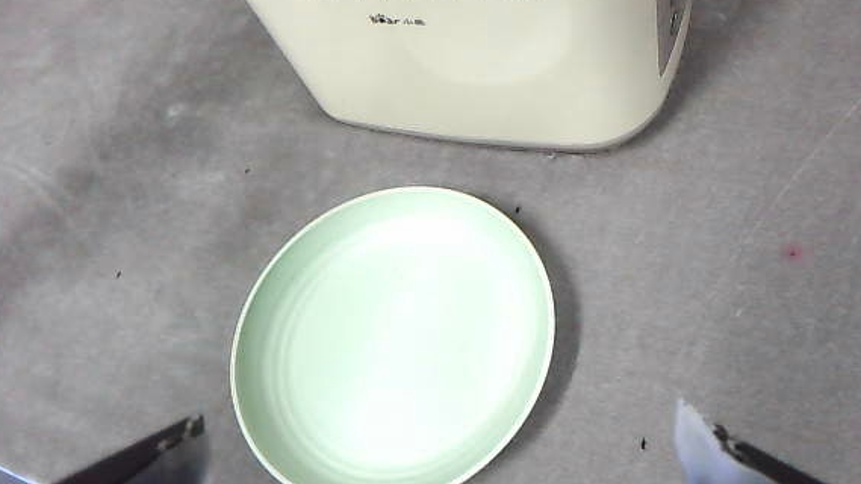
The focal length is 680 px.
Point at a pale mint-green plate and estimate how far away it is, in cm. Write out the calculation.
Position in the image: (394, 341)
Opposite edges: (269, 470), (514, 225)
Span in the image = sqrt((514 - 269)^2 + (470 - 225)^2) = 346 px
Real span ≈ 19.8 cm
Distance = focal length * real span / span in the image = 680 * 19.8 / 346 = 38.9 cm
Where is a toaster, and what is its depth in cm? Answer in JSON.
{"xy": [497, 43], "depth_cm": 34.8}
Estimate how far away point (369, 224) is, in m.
0.44
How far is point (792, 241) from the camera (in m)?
0.38
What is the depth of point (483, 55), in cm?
36.0
